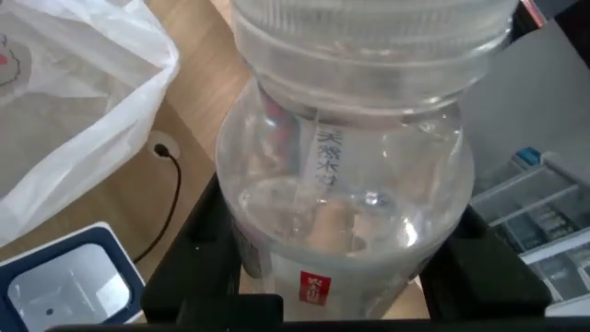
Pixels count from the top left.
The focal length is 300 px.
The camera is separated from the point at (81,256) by 25.7 cm.
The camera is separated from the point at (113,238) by 27.9 cm.
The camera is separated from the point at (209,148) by 53.8 cm.
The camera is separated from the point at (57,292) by 23.4 cm.
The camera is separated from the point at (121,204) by 36.4 cm.
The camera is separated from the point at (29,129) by 32.7 cm.
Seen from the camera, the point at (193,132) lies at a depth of 54.2 cm.
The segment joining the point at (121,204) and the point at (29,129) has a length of 12.2 cm.
